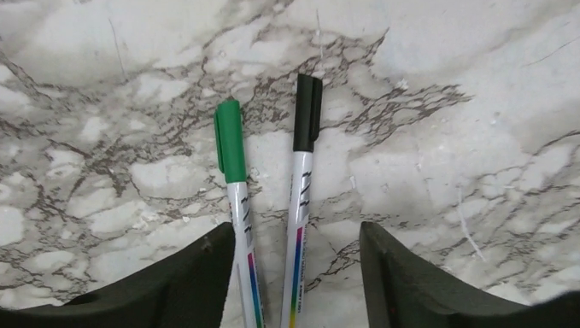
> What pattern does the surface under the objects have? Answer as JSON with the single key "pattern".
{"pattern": "marbled"}
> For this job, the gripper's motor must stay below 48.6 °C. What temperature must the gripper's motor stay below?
The gripper's motor must stay below 48.6 °C.
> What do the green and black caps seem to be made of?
They seem to be made of plastic.
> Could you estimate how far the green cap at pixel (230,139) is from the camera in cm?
I'd estimate 19.1 cm.
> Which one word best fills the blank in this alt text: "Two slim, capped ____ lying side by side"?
Pens
